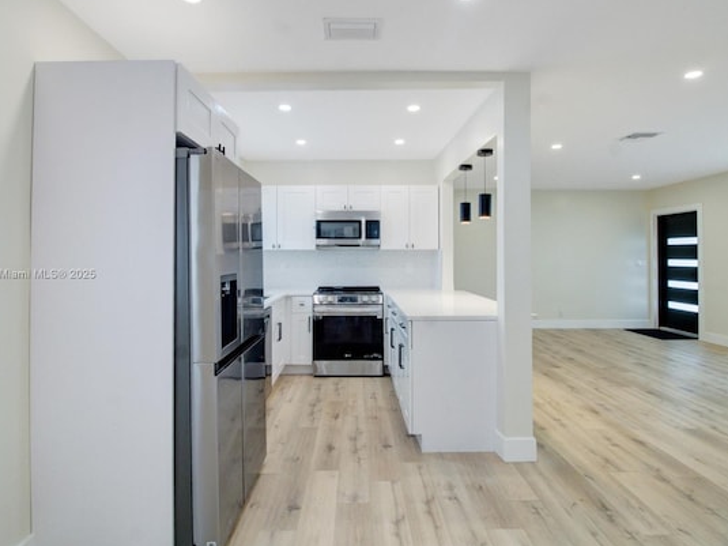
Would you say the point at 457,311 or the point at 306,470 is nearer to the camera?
the point at 306,470

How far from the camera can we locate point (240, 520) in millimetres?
1969

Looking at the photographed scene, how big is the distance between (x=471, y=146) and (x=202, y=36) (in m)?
2.24

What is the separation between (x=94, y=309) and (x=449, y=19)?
88.6 inches

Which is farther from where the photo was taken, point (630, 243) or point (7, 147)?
point (630, 243)

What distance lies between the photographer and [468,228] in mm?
6802

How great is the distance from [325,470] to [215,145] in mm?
2120

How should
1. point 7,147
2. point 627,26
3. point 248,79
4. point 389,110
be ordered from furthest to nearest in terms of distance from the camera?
point 389,110 → point 248,79 → point 627,26 → point 7,147

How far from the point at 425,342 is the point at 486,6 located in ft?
6.63

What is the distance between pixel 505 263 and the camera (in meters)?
2.61

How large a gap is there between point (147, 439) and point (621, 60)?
346cm

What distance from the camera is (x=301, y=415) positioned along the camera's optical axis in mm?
3317

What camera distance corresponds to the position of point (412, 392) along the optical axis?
8.99ft

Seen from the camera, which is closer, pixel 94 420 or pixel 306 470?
pixel 94 420

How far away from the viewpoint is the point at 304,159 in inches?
195

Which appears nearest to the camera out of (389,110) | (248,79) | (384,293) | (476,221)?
(248,79)

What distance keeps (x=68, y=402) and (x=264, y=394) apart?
1073 millimetres

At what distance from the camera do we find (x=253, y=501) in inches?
83.6

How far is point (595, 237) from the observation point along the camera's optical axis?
23.5 ft

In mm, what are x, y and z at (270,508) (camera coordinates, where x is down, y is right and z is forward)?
(1298, -519, 2065)

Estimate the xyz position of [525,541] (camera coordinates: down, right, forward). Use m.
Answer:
(1.29, 0.78, 1.83)

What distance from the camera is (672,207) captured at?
22.1ft

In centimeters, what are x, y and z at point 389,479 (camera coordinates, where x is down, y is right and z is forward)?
(129, 16, 234)
